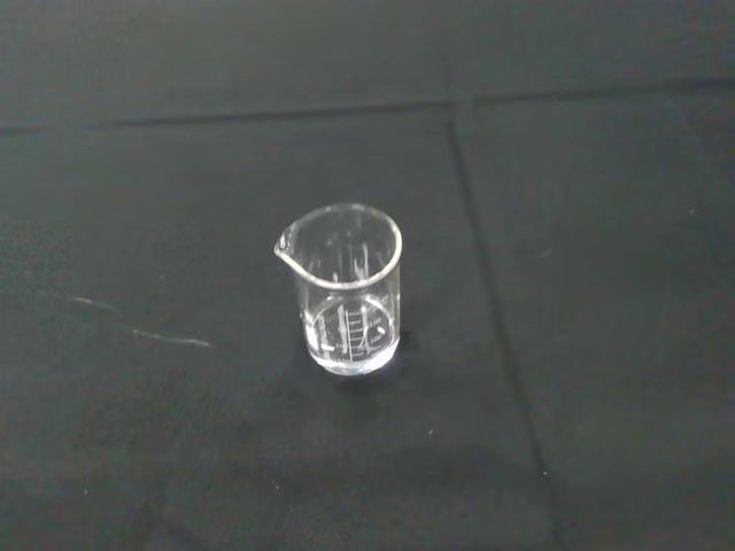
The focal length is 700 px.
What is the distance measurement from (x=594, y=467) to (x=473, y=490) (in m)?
0.074

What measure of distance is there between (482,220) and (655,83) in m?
0.253

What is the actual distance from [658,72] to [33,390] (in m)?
0.608

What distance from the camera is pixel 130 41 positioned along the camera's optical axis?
2.475 ft

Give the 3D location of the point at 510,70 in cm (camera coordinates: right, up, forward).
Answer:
(13.8, 20.4, 69.5)

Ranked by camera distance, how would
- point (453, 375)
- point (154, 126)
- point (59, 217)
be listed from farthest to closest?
point (154, 126) → point (59, 217) → point (453, 375)

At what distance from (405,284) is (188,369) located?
166 mm

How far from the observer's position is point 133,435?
446mm

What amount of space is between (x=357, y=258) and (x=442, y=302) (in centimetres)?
8.0

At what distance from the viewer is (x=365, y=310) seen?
0.426m

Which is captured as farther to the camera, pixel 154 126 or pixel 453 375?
pixel 154 126

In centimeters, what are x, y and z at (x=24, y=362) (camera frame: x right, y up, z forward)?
(-23.8, -5.9, 48.7)

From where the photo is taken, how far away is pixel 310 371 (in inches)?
18.57

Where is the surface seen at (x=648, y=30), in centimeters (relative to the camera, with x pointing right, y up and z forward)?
(28.6, 25.5, 73.1)

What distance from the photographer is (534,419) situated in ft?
1.450

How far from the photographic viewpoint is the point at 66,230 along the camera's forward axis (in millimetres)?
570

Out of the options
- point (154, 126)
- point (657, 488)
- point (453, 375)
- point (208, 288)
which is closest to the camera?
point (657, 488)

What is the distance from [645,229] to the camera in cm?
54.7

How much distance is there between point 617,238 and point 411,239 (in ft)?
0.516

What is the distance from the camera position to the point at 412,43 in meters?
0.734

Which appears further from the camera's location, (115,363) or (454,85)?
(454,85)

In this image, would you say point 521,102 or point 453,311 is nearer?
point 453,311

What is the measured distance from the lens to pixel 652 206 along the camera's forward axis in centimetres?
56.3
